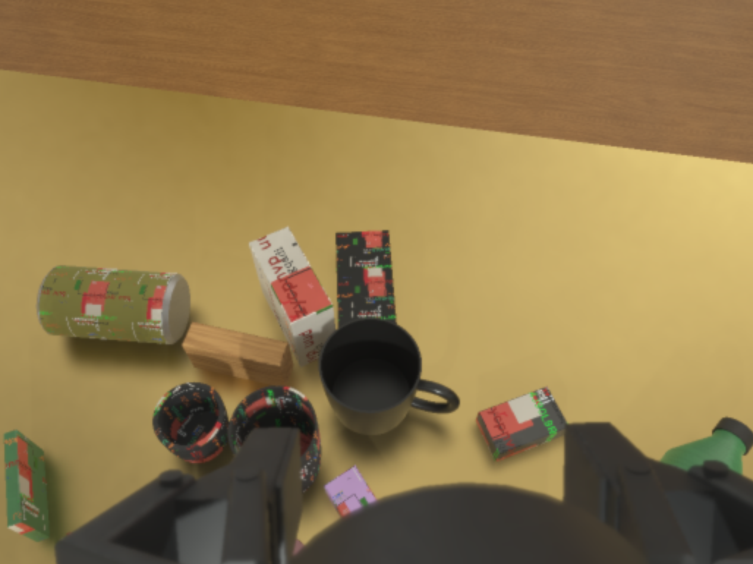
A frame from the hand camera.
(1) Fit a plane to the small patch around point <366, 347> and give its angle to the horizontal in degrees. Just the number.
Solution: 83
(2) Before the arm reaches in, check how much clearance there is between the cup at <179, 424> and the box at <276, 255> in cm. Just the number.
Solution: 7.6
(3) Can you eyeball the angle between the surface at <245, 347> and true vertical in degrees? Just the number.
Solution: 90
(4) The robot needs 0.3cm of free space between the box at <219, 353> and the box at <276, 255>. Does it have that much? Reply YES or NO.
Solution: YES
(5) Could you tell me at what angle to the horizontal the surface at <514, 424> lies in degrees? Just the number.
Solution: 0
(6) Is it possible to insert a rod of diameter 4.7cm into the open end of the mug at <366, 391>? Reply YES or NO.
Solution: YES
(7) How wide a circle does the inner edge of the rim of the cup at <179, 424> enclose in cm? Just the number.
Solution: 5.0
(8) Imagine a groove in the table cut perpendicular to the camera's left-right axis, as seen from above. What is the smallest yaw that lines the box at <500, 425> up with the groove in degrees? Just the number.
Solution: 70
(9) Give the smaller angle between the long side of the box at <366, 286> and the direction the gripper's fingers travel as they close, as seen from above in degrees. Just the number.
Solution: 87
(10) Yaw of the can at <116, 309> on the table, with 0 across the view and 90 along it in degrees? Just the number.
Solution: 5
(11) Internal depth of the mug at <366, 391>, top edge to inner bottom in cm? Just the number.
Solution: 6.5
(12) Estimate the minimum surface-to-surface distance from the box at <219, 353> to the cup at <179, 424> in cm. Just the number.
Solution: 3.0
